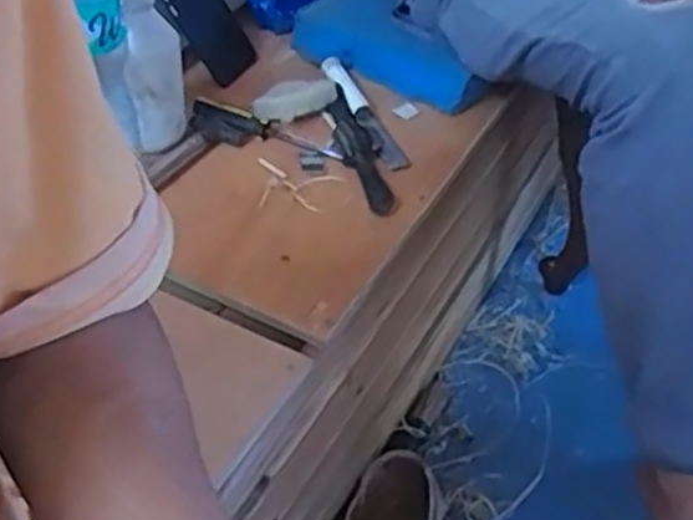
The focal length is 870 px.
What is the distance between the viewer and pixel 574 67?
2.397 ft

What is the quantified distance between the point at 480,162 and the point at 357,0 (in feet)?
0.741

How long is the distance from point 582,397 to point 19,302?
778 millimetres

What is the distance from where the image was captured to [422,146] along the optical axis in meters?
0.867

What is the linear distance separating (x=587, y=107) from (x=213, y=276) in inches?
13.62

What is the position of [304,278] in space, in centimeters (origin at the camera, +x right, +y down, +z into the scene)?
(-3.6, 1.5, 72.9)

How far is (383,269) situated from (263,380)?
156mm

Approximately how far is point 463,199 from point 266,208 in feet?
0.691

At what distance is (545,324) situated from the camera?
111.1 cm

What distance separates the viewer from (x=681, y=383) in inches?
30.51

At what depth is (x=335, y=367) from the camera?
0.723 metres

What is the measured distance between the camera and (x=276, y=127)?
86.5cm

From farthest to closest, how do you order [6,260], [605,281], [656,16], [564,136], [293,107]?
[564,136] → [293,107] → [605,281] → [656,16] → [6,260]

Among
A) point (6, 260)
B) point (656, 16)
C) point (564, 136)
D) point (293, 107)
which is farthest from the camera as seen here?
point (564, 136)

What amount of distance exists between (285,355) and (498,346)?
18.75 inches

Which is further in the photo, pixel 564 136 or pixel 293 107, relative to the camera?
pixel 564 136

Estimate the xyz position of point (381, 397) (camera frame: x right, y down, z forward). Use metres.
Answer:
(0.033, 0.133, 0.847)

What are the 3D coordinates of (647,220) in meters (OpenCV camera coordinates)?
(0.244, -0.032, 0.726)

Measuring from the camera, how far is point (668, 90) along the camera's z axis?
2.189 feet

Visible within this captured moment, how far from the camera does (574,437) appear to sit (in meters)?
0.955

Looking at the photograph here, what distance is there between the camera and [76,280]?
0.337 meters

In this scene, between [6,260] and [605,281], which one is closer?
[6,260]

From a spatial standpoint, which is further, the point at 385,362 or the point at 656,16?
the point at 385,362
